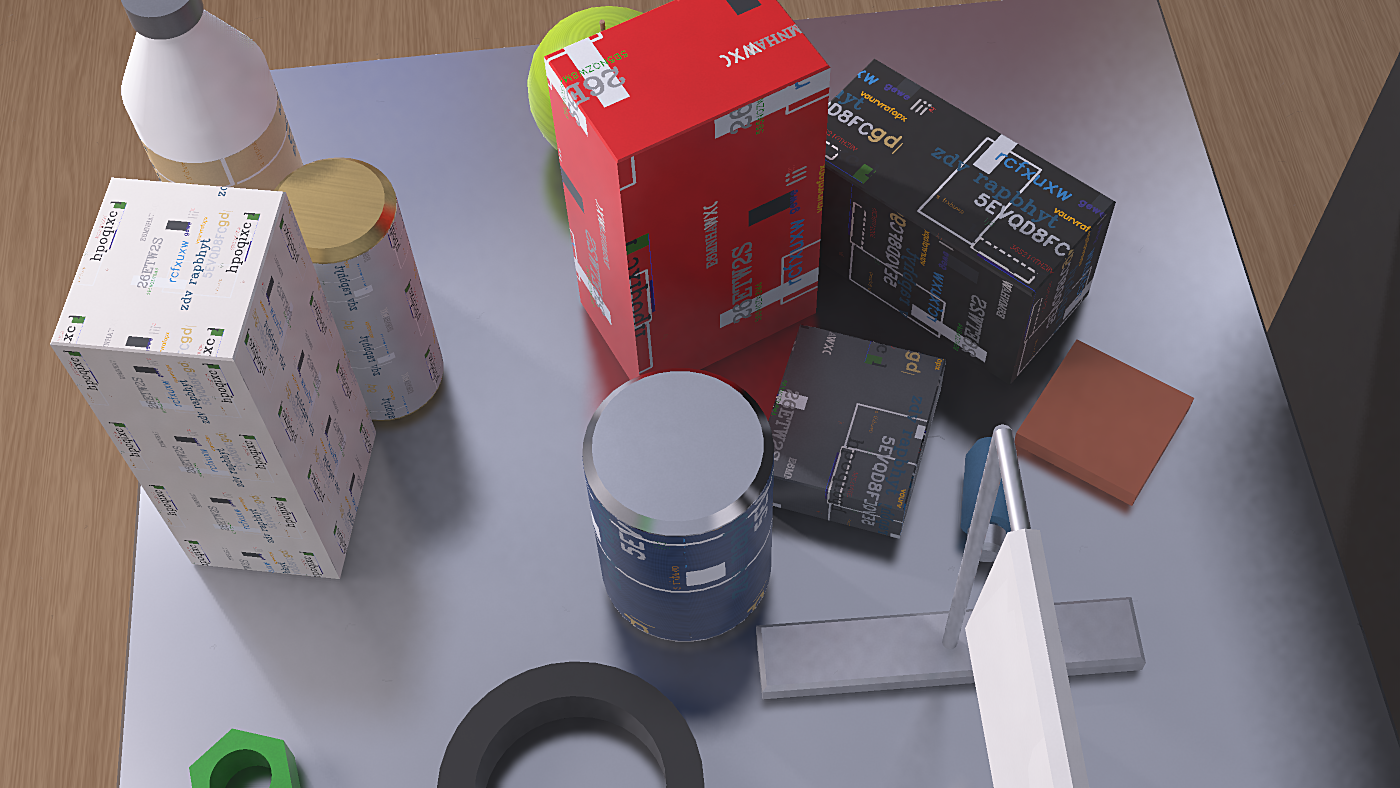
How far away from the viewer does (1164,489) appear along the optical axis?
0.77m

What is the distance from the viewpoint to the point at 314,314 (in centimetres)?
68.8

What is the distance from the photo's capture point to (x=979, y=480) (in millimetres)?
751

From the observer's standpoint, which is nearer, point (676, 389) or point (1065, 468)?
point (676, 389)

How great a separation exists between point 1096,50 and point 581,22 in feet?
0.90

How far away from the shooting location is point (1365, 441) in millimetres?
1118

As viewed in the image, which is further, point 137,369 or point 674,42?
point 674,42

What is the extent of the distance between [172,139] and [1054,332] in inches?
15.97

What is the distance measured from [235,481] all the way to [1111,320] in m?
0.41

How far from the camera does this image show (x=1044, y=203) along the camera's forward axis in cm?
76.1

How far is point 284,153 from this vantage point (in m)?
0.77

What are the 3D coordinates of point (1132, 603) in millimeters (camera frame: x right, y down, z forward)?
(183, 89, 732)

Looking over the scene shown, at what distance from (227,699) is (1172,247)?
485 millimetres

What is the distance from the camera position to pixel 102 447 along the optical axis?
5.465ft

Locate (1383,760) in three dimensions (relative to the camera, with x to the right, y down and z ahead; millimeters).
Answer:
(279, 150, 705)

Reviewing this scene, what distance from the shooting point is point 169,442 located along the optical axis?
66.3 cm

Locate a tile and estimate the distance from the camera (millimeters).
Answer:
(1103,421), 778 millimeters

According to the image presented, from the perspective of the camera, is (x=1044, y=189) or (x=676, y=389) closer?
(x=676, y=389)
